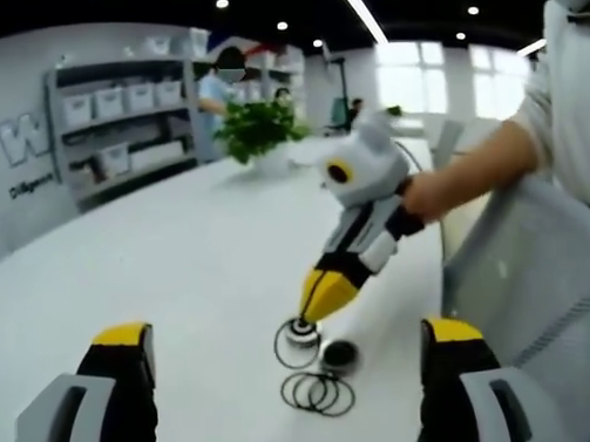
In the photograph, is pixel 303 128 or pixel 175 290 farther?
pixel 303 128

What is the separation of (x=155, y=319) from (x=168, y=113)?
283.8 centimetres

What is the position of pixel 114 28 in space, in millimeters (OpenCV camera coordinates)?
(-1952, -2093, 1543)

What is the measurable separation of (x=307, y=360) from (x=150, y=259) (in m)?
0.378

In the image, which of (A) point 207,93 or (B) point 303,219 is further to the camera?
(A) point 207,93

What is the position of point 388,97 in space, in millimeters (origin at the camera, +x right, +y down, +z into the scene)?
(1775, -2253, 3989)

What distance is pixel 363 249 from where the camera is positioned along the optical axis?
198 millimetres

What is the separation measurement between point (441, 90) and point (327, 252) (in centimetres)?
479.0

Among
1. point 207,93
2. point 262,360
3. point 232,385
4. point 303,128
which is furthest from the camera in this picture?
point 207,93

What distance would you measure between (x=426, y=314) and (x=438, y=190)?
15.5 cm

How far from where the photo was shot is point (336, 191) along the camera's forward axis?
9.95 inches

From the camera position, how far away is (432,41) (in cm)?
315.4

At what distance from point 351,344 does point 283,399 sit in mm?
89

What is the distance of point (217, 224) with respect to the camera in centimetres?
58.0

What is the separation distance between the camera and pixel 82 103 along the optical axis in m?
1.251

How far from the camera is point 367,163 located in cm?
21.1

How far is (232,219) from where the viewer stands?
0.594 m

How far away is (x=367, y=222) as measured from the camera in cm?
22.2

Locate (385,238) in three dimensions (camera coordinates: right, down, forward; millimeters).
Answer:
(74, 15, 194)

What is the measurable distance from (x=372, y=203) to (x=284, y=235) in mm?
284

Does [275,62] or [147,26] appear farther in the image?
[275,62]

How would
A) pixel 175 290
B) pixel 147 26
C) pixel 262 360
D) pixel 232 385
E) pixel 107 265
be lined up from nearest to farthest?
1. pixel 232 385
2. pixel 262 360
3. pixel 175 290
4. pixel 107 265
5. pixel 147 26

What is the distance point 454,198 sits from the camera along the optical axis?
23.9 cm
